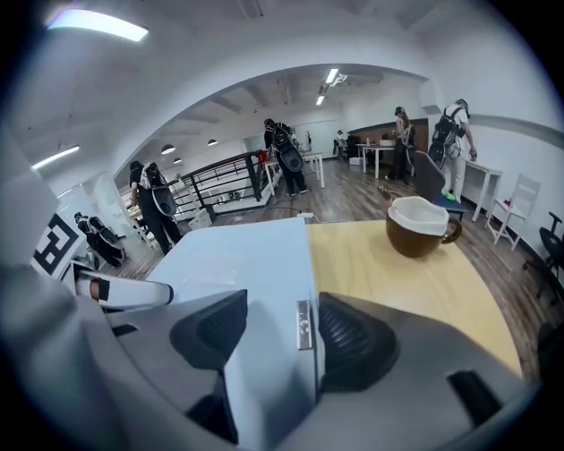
Along the camera's viewing axis, pixel (316, 200) is 2.35 m out.
The distance from the camera to pixel (324, 200) is 2.31 m.
The estimated depth of pixel (286, 164) from the camera is 2.19 m.
The distance from the camera to pixel (303, 212) is 2.05 m.
The distance from the camera to pixel (380, 225) is 0.25 m.
Of the two, pixel (315, 228) and pixel (321, 123), the farther is pixel (321, 123).
The real-world distance between pixel (286, 164) and pixel (380, 225) is approximately 2.21 m.
